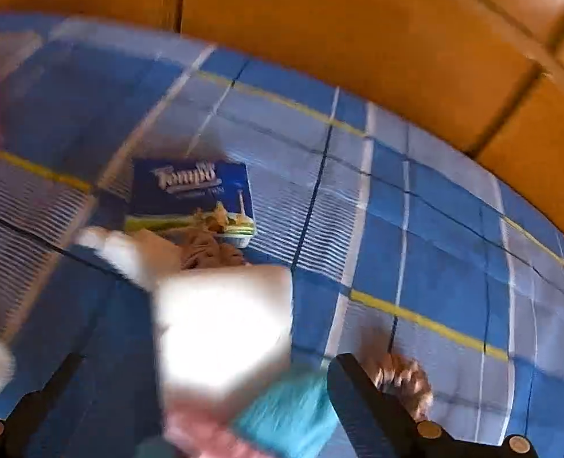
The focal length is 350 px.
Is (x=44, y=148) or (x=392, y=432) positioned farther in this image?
(x=44, y=148)

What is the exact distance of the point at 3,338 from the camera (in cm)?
14.5

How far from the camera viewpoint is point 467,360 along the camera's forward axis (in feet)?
0.785

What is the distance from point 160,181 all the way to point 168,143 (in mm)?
62

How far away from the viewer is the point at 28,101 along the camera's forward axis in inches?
9.45

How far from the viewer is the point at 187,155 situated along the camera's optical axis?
0.838 feet

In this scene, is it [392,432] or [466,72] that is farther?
[466,72]

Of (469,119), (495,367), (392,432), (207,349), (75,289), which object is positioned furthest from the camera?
(469,119)

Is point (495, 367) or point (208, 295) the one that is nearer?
point (208, 295)

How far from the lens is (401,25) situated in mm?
305

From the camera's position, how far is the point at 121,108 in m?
0.264

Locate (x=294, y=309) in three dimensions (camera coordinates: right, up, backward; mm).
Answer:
(9, -50, -218)

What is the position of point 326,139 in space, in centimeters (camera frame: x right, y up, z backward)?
(4.2, 8.1, -31.4)

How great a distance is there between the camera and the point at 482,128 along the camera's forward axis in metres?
0.365

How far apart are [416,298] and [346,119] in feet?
0.613

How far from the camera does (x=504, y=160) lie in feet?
1.261

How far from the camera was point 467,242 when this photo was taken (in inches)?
12.12

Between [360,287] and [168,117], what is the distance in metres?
0.201

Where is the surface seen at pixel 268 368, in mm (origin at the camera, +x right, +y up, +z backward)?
(-4, -61, -146)

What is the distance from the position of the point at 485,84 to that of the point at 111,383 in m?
0.437

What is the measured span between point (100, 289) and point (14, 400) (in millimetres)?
85

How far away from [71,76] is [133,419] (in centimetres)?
30.3

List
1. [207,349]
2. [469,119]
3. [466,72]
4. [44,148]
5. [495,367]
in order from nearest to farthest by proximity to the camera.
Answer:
1. [207,349]
2. [44,148]
3. [495,367]
4. [466,72]
5. [469,119]
